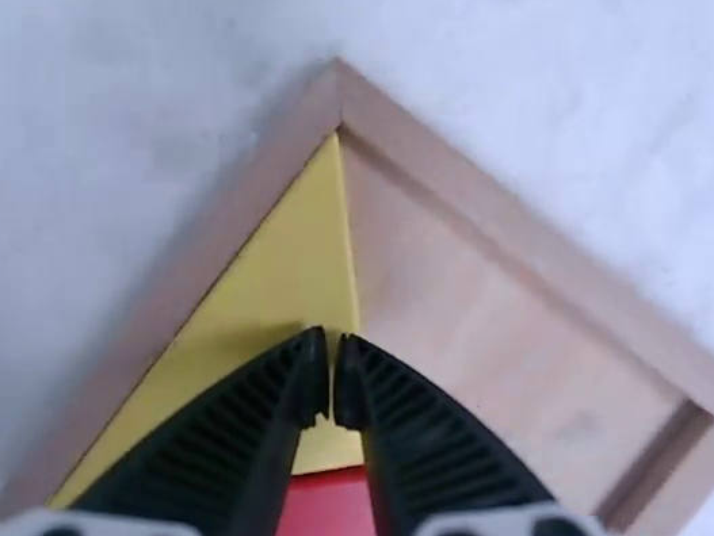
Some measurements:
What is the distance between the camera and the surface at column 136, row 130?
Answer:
approximately 12.6 centimeters
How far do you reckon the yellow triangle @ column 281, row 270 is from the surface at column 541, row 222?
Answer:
approximately 5.7 centimeters
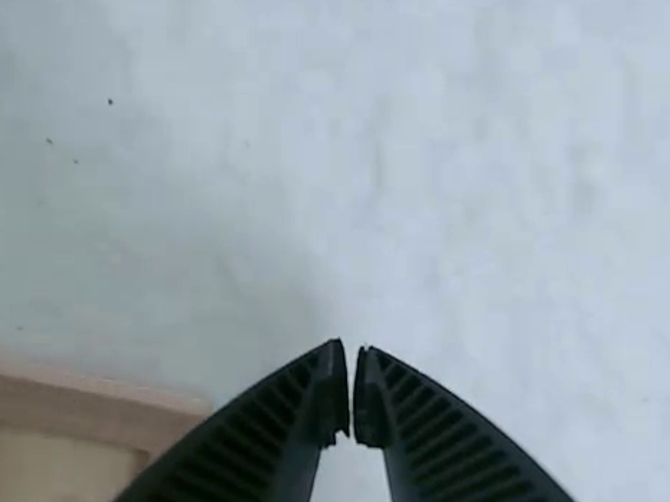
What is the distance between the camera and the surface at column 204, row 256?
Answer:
approximately 13.9 centimeters
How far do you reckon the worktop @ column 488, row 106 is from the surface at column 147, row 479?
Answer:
approximately 9.5 centimeters
